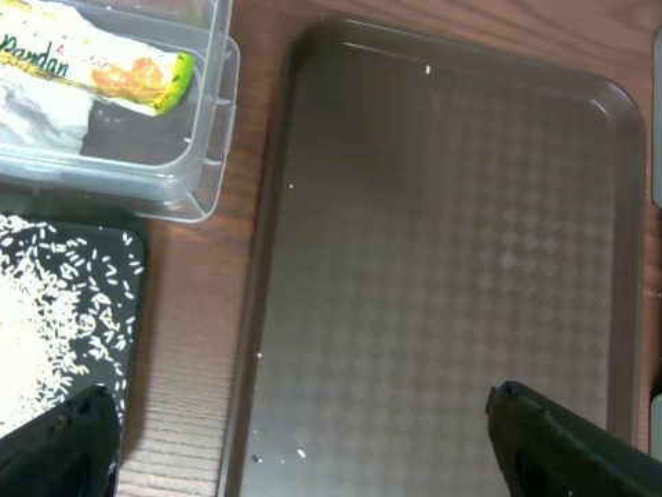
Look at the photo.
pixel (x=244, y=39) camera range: 13 in
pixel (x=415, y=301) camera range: 13 in
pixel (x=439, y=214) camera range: 14 in
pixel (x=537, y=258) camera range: 14 in
